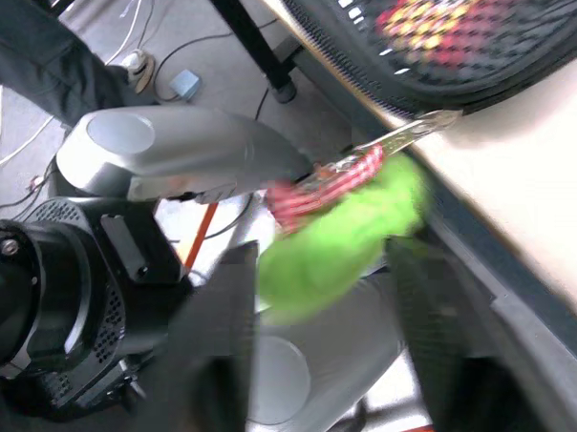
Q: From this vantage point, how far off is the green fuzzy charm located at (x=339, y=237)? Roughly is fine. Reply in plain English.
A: From the lens, the green fuzzy charm located at (x=339, y=237) is about 11cm away.
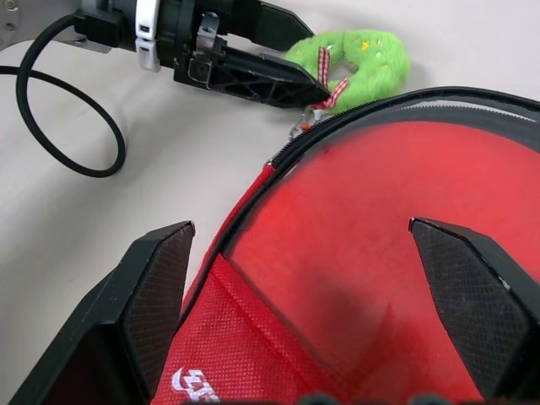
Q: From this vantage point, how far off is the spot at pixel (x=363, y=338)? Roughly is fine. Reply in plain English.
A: From the lens, the spot at pixel (x=363, y=338) is about 13cm away.
